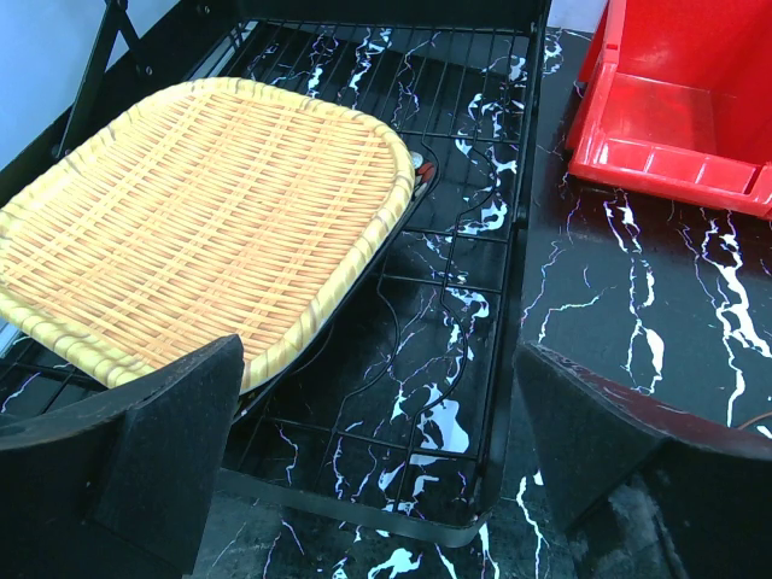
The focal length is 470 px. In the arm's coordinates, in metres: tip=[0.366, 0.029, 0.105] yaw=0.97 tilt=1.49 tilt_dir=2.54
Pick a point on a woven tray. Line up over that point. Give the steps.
Woven tray: at (229, 208)
Going straight down, the gripper lands at: (380, 448)
Offset right in the picture ≈ -0.087 m
Offset up in the picture ≈ 0.121 m
Picture right, in the arm's axes = (cos(yaw), sin(yaw)) = (cos(0.97), sin(0.97)) = (0.565, 0.825)
Picture up, in the arm's axes = (-sin(yaw), cos(yaw)) = (-0.825, 0.565)
Move = offset right × picture right + offset up × picture up = -0.087 × (0.565, 0.825) + 0.121 × (-0.825, 0.565) = (-0.149, -0.003) m
Target = tip + move = (0.366, 0.029) + (-0.149, -0.003) = (0.217, 0.026) m
Distance to move = √((-0.149)² + (-0.003)²) = 0.149 m
Already lined up (within 0.02 m)? 0.149 ≥ 0.02, so no
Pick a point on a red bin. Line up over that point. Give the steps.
Red bin: at (673, 120)
Going straight down, the gripper lands at: (380, 448)
Offset right in the picture ≈ 0.229 m
Offset up in the picture ≈ 0.259 m
Picture right, in the arm's axes = (cos(yaw), sin(yaw)) = (cos(0.97), sin(0.97)) = (0.565, 0.825)
Picture up, in the arm's axes = (-sin(yaw), cos(yaw)) = (-0.825, 0.565)
Move = offset right × picture right + offset up × picture up = 0.229 × (0.565, 0.825) + 0.259 × (-0.825, 0.565) = (-0.084, 0.335) m
Target = tip + move = (0.366, 0.029) + (-0.084, 0.335) = (0.282, 0.364) m
Distance to move = √((-0.084)² + 0.335²) = 0.345 m
Already lined up (within 0.02 m)? 0.345 ≥ 0.02, so no
